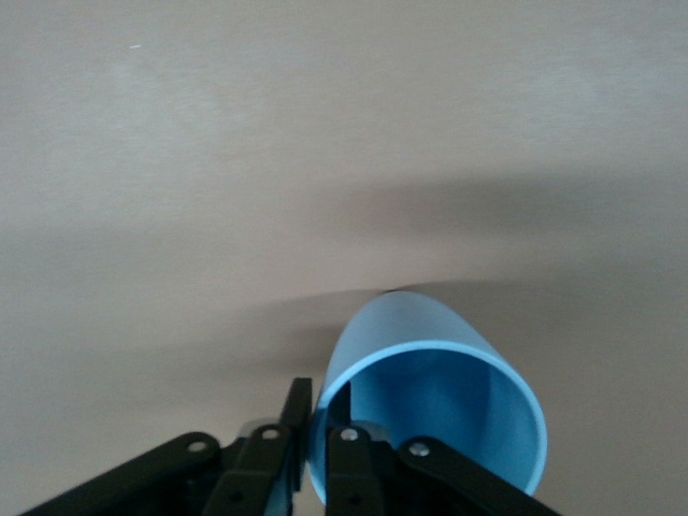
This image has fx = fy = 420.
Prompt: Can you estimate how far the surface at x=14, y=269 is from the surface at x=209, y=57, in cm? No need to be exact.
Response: 16 centimeters

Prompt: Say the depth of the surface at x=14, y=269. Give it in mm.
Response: 232 millimeters

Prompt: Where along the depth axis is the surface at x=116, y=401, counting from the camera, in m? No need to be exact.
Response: 0.25 meters

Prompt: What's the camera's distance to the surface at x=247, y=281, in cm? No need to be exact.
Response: 23 centimeters

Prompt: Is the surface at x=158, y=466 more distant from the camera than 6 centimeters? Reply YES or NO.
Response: YES

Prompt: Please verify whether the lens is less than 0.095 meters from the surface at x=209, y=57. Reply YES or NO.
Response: NO

